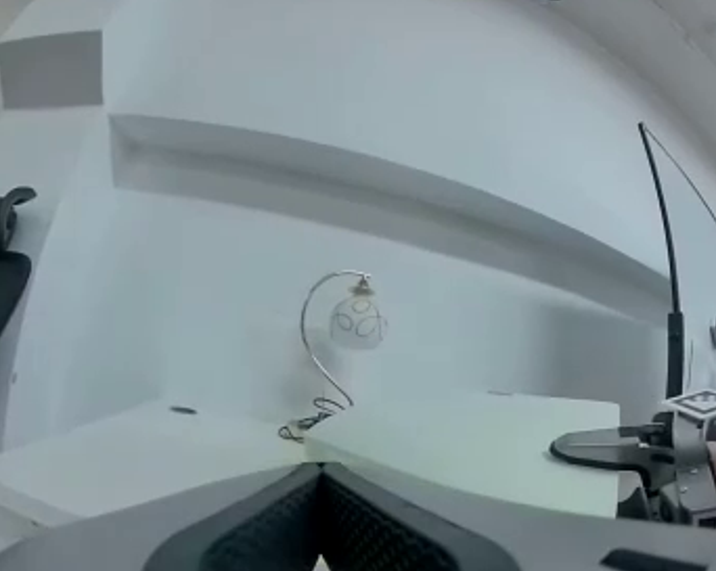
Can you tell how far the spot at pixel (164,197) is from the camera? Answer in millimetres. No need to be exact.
816 mm.

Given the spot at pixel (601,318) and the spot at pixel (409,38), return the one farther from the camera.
The spot at pixel (601,318).

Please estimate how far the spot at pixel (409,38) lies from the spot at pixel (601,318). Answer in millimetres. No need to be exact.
1324 mm.

